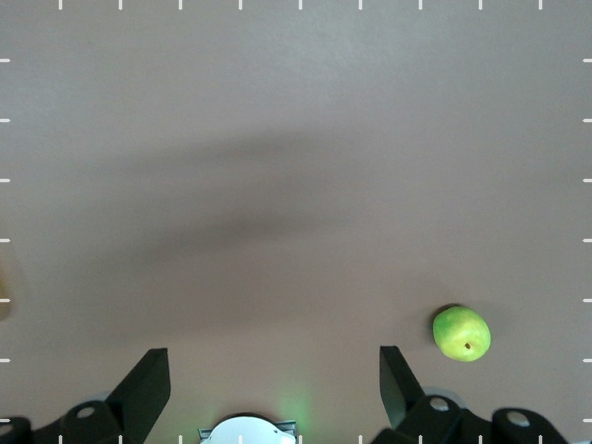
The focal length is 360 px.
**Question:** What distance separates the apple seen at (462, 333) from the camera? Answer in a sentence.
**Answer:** The apple seen at (462, 333) has a depth from the camera of 53.5 cm.

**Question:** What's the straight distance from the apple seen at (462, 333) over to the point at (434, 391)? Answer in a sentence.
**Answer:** As the crow flies, the apple seen at (462, 333) to the point at (434, 391) is 19.0 cm.

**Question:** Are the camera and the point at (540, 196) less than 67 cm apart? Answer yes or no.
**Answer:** yes

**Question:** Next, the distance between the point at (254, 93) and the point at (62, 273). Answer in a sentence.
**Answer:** The point at (254, 93) and the point at (62, 273) are 41.6 cm apart.

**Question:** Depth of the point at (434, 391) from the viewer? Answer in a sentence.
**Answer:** Looking through the camera, the point at (434, 391) is about 65.7 cm away.

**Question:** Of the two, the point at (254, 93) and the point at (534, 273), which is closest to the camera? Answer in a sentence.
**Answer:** Of the point at (254, 93) and the point at (534, 273), the shallower in depth is the point at (254, 93).

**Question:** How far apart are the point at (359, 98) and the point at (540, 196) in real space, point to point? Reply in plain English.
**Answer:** Straight-line distance, the point at (359, 98) to the point at (540, 196): 30.7 cm.

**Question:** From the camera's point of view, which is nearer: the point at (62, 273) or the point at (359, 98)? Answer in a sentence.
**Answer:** Between the point at (359, 98) and the point at (62, 273), the nearer to the camera turns out to be the point at (359, 98).

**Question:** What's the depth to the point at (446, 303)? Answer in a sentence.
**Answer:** The camera is separated from the point at (446, 303) by 58.9 cm.

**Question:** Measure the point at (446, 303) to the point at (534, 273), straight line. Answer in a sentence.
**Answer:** The segment joining the point at (446, 303) and the point at (534, 273) has a length of 14.5 cm.

